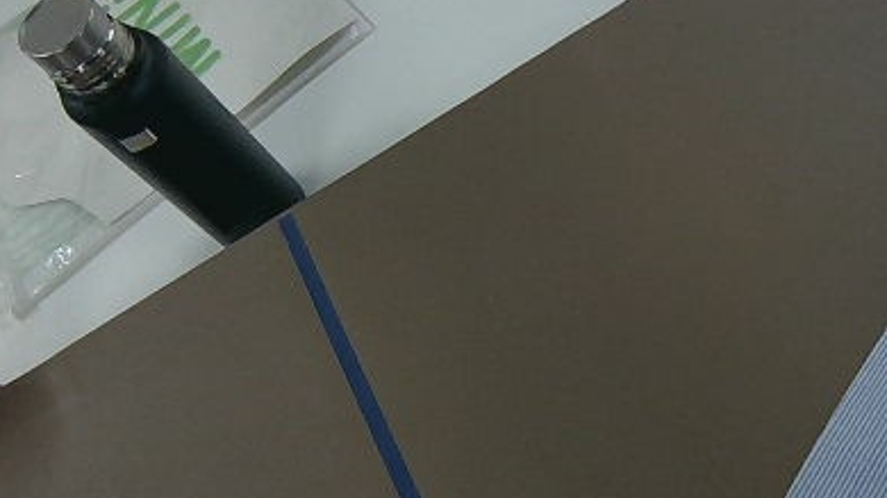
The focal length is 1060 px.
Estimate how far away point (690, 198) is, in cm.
58.3
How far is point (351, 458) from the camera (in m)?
0.566
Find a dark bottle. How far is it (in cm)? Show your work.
Pixel: (130, 94)
Endpoints: (116, 155), (195, 76)
Apparent size = √((195 − 116)² + (155 − 76)²) = 112 px
Physical size ≈ 7.0 cm
Depth = focal length × physical size / apparent size = 1060 × 7.0 / 112 = 66.2 cm
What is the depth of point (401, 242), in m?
0.619
